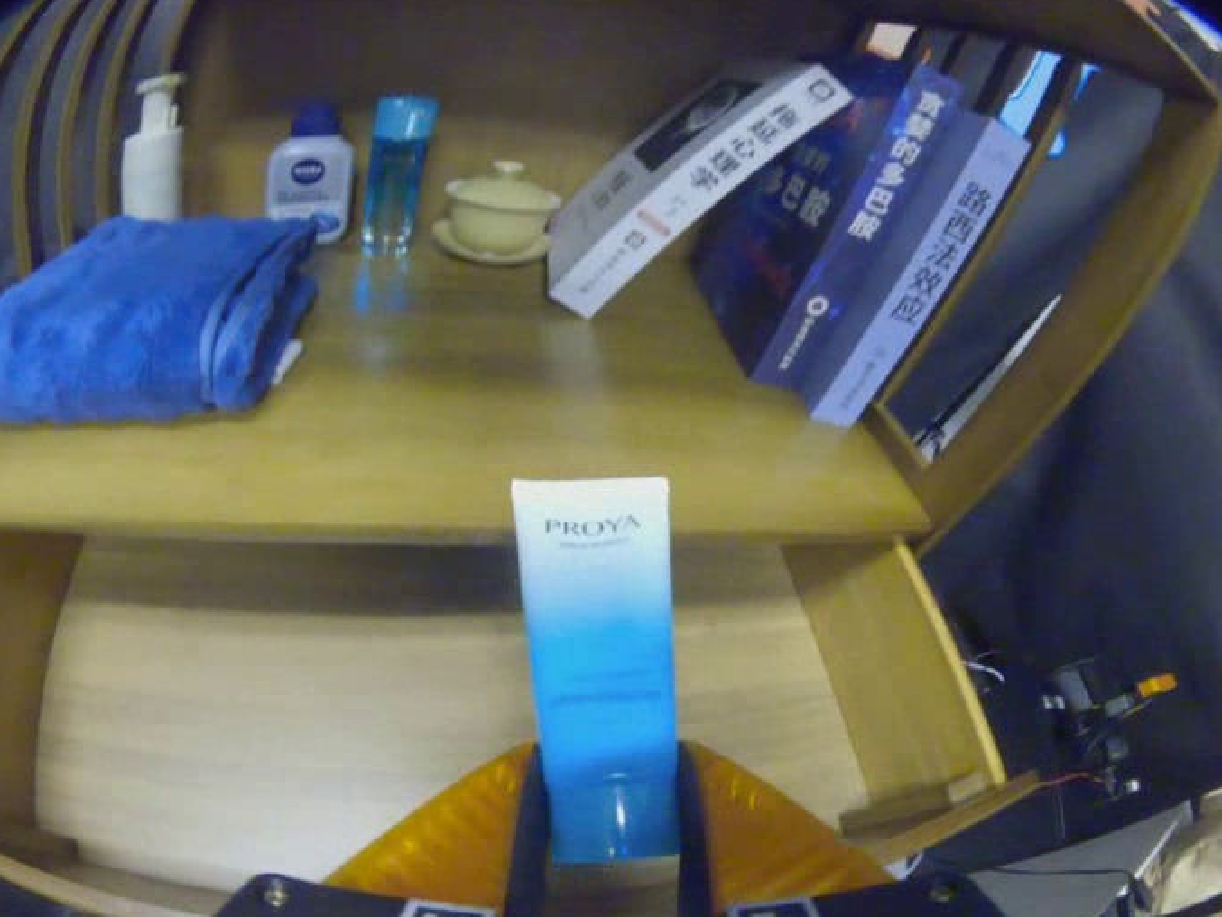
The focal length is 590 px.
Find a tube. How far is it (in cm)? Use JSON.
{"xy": [598, 661], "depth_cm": 14.0}
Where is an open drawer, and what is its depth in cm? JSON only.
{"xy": [206, 706], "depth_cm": 24.5}
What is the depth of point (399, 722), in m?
0.280
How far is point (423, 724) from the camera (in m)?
0.284
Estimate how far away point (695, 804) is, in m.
0.114
